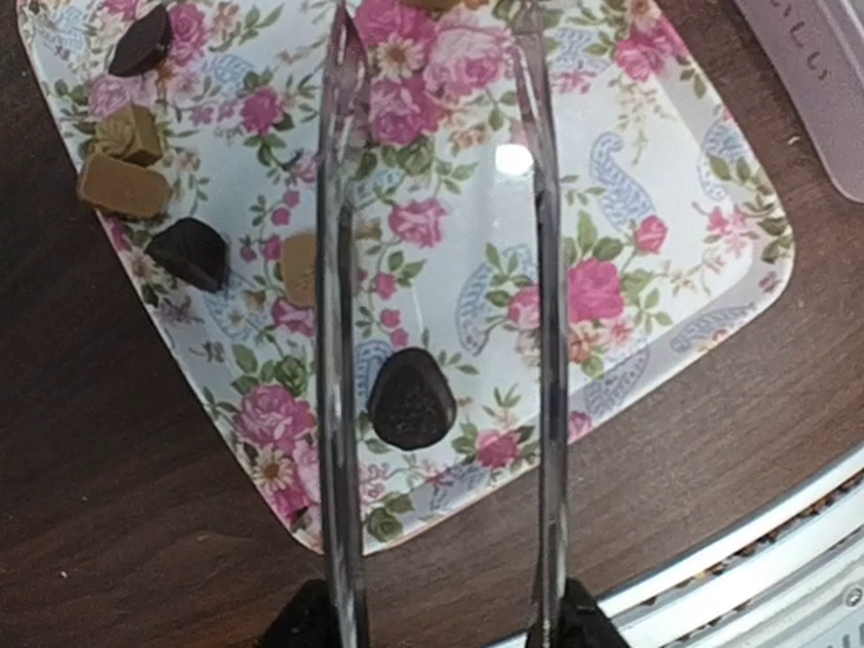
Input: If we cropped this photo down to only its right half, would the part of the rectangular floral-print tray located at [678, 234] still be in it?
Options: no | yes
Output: yes
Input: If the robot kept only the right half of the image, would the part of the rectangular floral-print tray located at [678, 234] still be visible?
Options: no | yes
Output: yes
